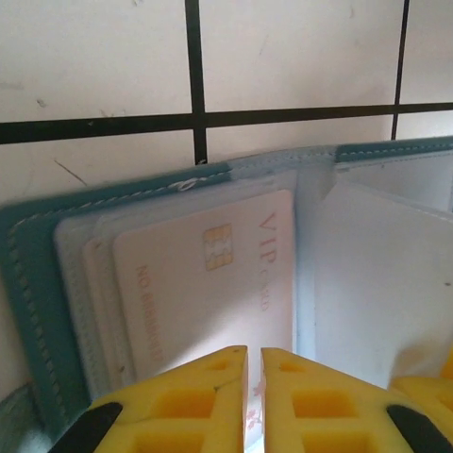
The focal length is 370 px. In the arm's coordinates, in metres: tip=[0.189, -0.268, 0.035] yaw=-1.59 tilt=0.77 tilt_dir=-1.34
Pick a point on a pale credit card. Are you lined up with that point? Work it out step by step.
Pale credit card: pixel (204, 283)
Spot straight below the gripper: (215, 338)
Error right in the image ≈ -0.003 m
Error up in the image ≈ 0.018 m
Image right, in the arm's axes = (cos(yaw), sin(yaw)) = (cos(-1.59), sin(-1.59)) = (-0.019, -1.000)
Image up, in the arm's axes = (-sin(yaw), cos(yaw)) = (1.000, -0.019)
Move = error right * image right + error up * image up = -0.003 * (-0.019, -1.000) + 0.018 * (1.000, -0.019) = (0.018, 0.003) m
Target = tip + move = (0.189, -0.268) + (0.018, 0.003) = (0.207, -0.265) m
Length of the move = sqrt(0.018^2 + 0.003^2) = 0.018 m
Lined up (within 0.02 m)? 0.018 < 0.02, so yes
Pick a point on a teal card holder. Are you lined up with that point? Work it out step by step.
Teal card holder: pixel (20, 274)
Spot straight below the gripper: (215, 338)
Error right in the image ≈ -0.043 m
Error up in the image ≈ 0.029 m
Image right, in the arm's axes = (cos(yaw), sin(yaw)) = (cos(-1.59), sin(-1.59)) = (-0.019, -1.000)
Image up, in the arm's axes = (-sin(yaw), cos(yaw)) = (1.000, -0.019)
Move = error right * image right + error up * image up = -0.043 * (-0.019, -1.000) + 0.029 * (1.000, -0.019) = (0.030, 0.042) m
Target = tip + move = (0.189, -0.268) + (0.030, 0.042) = (0.219, -0.226) m
Length of the move = sqrt(0.030^2 + 0.042^2) = 0.052 m
Lined up (within 0.02 m)? 0.052 >= 0.02, so no
